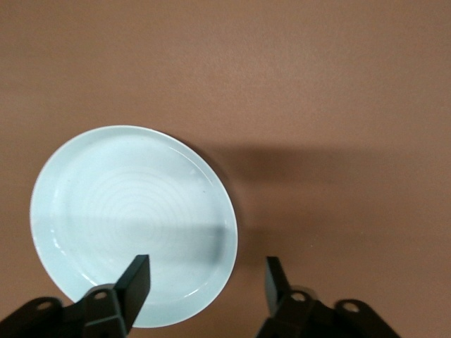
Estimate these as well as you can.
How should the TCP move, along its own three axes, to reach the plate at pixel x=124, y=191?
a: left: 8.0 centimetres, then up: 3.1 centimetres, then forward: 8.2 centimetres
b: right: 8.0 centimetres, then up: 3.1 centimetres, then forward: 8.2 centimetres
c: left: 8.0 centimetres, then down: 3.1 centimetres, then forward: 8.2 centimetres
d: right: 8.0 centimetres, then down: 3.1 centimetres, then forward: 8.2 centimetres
a: left: 8.0 centimetres, then up: 3.1 centimetres, then forward: 8.2 centimetres
